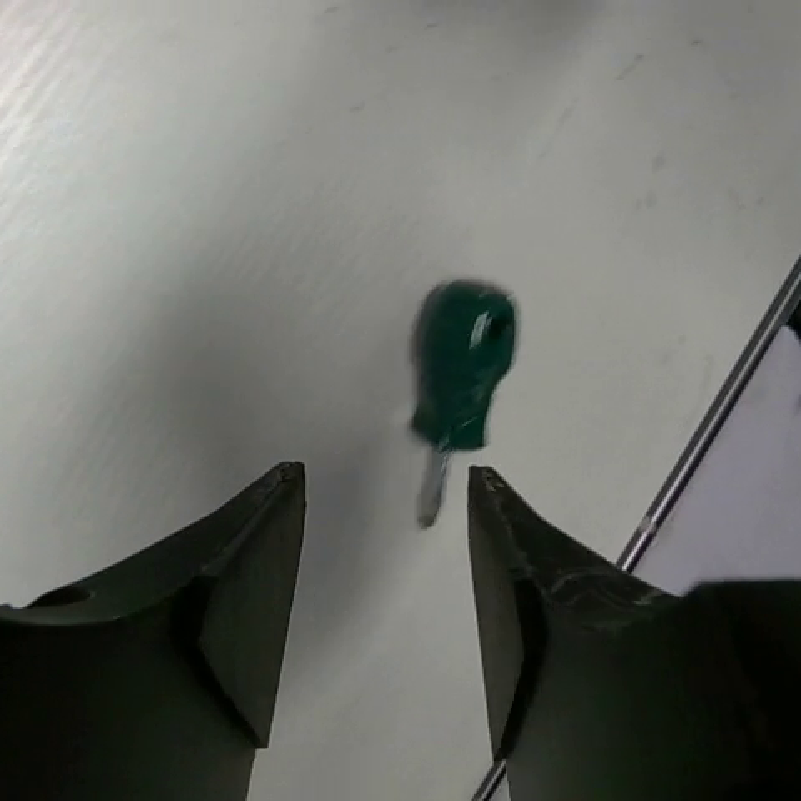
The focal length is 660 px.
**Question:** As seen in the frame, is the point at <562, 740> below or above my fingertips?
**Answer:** Below.

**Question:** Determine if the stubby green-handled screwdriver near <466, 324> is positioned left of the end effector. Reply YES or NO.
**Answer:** NO.

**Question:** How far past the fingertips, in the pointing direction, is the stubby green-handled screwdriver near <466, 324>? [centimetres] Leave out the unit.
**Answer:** 7.9

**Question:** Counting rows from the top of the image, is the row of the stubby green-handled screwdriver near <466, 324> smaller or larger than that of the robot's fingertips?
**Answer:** Smaller.

